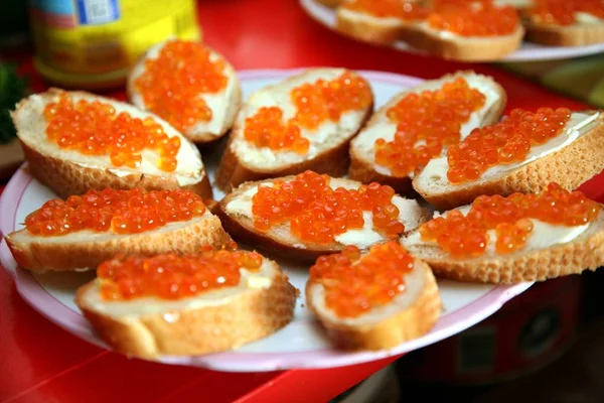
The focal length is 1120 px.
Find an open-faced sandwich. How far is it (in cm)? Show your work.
Position in the image: (113, 229)
Edge pixels: (6, 241), (215, 217)
Apparent size = sqrt((215 - 6)^2 + (241 - 217)^2) = 210 px
Real size: about 8.9 cm
Distance from the camera = focal length * real size / apparent size = 1120 * 8.9 / 210 = 47.5 cm
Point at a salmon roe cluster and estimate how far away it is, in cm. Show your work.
Position in the image: (114, 211)
Edge pixels: (25, 221), (204, 205)
Apparent size = sqrt((204 - 25)^2 + (221 - 205)^2) = 180 px
Real size: about 7.7 cm
Distance from the camera = focal length * real size / apparent size = 1120 * 7.7 / 180 = 47.9 cm
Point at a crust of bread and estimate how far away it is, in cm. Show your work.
Position in the image: (112, 247)
Edge pixels: (15, 257), (229, 235)
Apparent size = sqrt((229 - 15)^2 + (257 - 235)^2) = 215 px
Real size: about 8.9 cm
Distance from the camera = focal length * real size / apparent size = 1120 * 8.9 / 215 = 46.4 cm
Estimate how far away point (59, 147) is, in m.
0.541
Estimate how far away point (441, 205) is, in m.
0.509
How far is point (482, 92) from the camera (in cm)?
59.4
